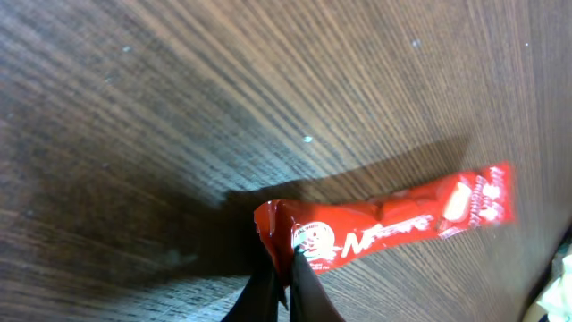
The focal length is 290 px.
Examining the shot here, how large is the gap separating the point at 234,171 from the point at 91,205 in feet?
0.114

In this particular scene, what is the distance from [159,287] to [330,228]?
5.6 cm

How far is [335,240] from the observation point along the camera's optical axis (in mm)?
103

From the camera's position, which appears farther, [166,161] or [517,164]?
[517,164]

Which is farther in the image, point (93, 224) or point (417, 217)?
point (417, 217)

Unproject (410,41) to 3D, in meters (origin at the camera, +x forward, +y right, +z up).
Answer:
(0.111, 0.049, 0.046)

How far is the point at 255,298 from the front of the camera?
64 millimetres

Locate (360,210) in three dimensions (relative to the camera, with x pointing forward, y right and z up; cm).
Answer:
(11.4, 3.0, -2.0)

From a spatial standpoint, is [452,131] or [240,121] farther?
[452,131]

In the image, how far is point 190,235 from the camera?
0.079 m

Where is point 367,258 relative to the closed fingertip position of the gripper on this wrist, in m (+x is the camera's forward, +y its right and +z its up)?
(0.039, 0.039, -0.011)

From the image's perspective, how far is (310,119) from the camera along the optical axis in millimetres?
93

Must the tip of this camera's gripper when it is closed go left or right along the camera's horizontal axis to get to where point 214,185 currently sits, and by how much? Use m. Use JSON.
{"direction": "left", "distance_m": 0.019}

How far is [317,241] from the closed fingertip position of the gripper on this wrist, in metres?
0.014

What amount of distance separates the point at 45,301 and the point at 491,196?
8.25 inches

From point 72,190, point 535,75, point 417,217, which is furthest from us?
point 535,75

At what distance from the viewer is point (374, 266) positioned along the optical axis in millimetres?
139

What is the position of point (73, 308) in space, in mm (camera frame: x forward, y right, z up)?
(67, -49, -34)

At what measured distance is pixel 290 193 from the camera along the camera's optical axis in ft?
0.316

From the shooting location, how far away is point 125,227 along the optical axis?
0.227ft

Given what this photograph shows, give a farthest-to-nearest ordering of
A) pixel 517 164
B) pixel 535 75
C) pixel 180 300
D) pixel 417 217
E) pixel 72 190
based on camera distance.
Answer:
pixel 517 164 → pixel 535 75 → pixel 417 217 → pixel 180 300 → pixel 72 190

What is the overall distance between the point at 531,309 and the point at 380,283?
41.8cm

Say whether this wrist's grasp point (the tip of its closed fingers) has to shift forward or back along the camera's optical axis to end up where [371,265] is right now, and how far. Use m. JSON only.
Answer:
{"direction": "forward", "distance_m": 0.043}

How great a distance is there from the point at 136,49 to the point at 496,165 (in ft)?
0.730

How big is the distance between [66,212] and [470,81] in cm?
17.3

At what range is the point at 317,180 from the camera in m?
0.102

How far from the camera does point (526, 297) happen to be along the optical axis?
38.8 cm
